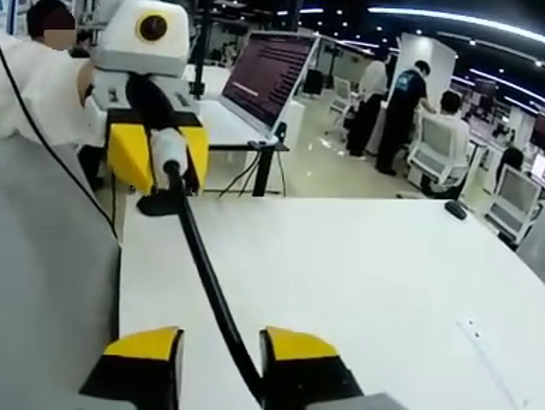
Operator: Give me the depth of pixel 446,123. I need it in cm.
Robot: approximately 223.2 centimetres
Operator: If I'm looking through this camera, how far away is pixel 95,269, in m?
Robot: approximately 0.353 metres
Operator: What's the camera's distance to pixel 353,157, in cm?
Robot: approximately 400.6 centimetres
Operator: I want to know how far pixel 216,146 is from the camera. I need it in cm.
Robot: approximately 56.8 centimetres
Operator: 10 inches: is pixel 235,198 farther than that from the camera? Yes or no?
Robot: yes
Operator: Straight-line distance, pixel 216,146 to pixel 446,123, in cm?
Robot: approximately 242.6 centimetres
